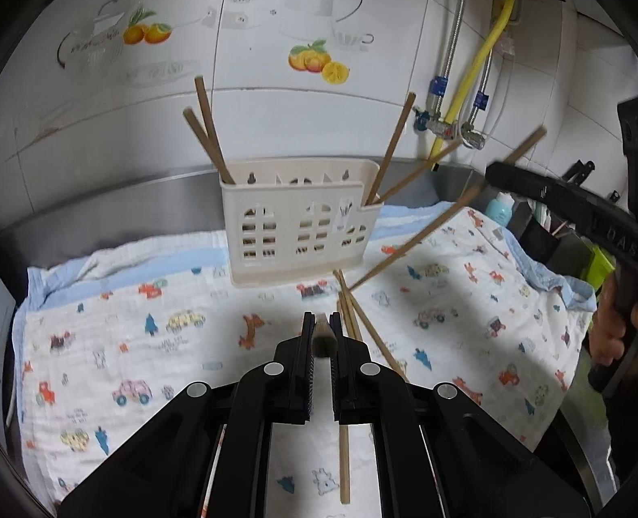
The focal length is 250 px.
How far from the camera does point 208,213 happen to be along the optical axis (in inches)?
13.24

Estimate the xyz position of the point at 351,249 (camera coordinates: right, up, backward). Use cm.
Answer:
(4.4, 1.3, -33.8)

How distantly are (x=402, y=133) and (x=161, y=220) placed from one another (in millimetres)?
452

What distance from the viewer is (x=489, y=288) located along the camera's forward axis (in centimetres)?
37.7

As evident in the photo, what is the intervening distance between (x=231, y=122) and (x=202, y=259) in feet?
0.647

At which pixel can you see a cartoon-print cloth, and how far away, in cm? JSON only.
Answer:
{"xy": [157, 339], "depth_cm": 23.0}

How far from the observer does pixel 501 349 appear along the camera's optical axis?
0.280 metres

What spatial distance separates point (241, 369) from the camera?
0.231 m

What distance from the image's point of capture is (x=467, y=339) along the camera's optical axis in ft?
0.959

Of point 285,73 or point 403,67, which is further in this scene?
point 403,67

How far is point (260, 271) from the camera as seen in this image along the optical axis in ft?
0.995

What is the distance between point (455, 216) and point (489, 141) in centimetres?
26.1

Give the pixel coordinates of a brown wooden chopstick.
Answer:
(321, 339)

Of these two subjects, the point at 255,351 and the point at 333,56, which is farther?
the point at 333,56

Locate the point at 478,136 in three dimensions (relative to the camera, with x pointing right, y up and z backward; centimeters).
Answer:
(34.8, 26.7, -41.4)

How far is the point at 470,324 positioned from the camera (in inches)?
12.28

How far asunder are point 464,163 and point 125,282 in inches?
31.31

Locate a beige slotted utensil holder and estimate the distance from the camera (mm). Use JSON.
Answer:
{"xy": [298, 229], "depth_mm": 274}

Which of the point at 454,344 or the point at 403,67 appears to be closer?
the point at 454,344

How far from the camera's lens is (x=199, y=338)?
0.245 meters
